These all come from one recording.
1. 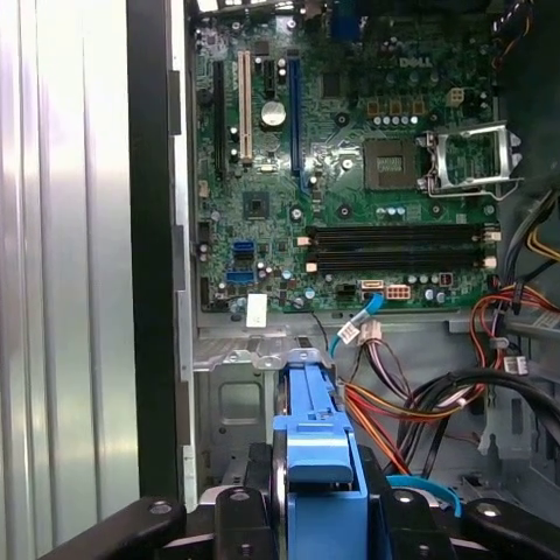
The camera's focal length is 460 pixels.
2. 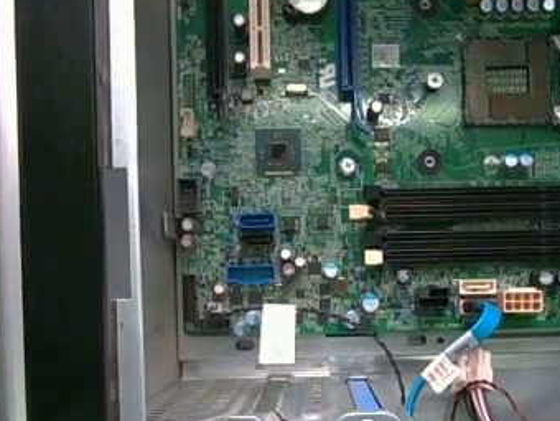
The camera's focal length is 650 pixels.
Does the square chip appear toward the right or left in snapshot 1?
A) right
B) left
A
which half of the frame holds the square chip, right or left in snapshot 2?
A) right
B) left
A
